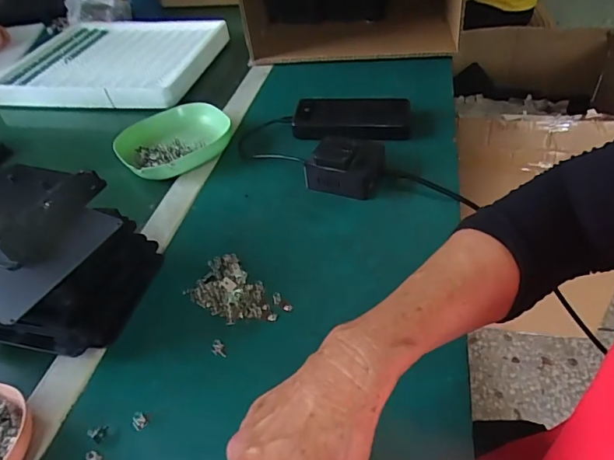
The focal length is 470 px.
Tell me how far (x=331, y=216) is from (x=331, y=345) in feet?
0.831

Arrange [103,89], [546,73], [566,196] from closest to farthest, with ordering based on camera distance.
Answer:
[566,196] → [103,89] → [546,73]

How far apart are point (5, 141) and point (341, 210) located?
50.0 centimetres

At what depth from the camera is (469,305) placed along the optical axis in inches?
10.86

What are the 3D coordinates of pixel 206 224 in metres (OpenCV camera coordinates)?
(-0.110, -0.006, 0.521)

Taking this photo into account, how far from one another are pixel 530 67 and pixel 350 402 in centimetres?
125.1

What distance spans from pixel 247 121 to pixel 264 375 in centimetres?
39.3

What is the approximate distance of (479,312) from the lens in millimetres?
282

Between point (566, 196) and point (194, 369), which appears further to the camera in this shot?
point (194, 369)

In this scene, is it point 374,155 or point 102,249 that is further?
point 374,155

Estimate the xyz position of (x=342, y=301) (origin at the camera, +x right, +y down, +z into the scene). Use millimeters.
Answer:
(33, 65, 424)

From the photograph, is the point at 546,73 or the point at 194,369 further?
the point at 546,73

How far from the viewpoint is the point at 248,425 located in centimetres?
26.5

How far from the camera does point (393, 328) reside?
260 millimetres

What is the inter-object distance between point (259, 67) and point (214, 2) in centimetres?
42.0

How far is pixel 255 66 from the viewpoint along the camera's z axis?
2.614 feet

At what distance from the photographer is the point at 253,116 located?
68.0 cm

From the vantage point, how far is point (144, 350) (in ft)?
1.328

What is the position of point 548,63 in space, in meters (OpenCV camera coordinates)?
(0.638, -0.441, 1.194)

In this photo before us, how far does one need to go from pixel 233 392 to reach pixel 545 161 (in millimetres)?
752

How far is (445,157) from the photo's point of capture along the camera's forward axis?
56.7cm

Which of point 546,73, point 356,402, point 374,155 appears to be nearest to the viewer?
point 356,402

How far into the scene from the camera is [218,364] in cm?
38.8
